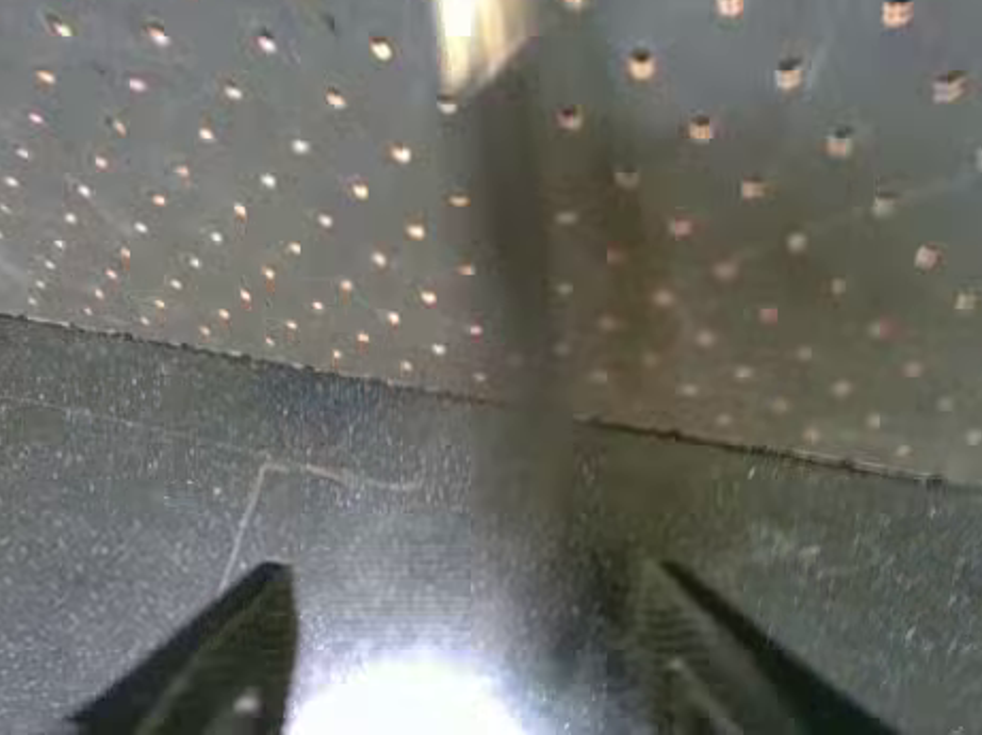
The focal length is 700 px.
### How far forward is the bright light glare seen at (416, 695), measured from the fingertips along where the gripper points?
Close to 69 millimetres.

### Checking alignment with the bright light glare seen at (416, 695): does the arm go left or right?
Going by the photo, left.

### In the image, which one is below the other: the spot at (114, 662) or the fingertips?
In the image, the spot at (114, 662) is below the fingertips.

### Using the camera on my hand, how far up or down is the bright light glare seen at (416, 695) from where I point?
Approximately 124 millimetres down.

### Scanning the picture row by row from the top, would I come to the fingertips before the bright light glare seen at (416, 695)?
Yes.

